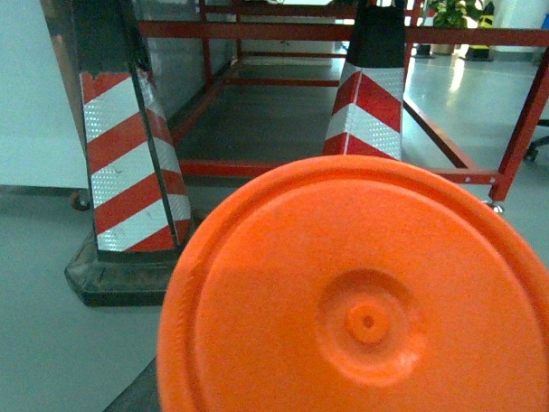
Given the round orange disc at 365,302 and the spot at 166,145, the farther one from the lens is the spot at 166,145.
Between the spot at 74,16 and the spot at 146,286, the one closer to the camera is the spot at 74,16.
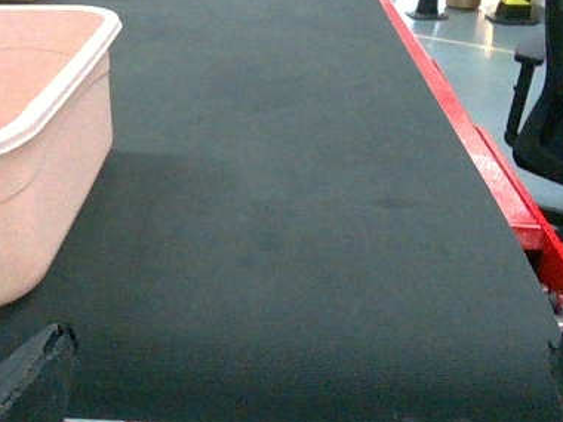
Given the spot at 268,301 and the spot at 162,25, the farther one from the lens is the spot at 162,25.
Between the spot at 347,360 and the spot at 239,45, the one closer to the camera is the spot at 347,360.
